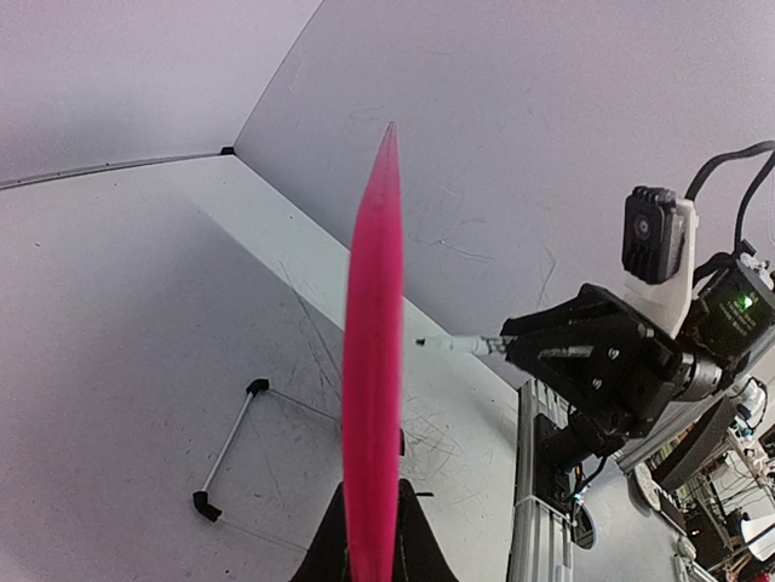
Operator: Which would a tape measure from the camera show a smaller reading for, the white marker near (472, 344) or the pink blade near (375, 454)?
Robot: The pink blade.
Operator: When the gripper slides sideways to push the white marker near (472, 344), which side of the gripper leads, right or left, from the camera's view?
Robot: Right.
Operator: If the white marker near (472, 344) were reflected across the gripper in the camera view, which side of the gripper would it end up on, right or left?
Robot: Left.
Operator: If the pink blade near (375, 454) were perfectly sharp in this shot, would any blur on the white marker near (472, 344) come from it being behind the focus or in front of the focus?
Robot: Behind the focus.
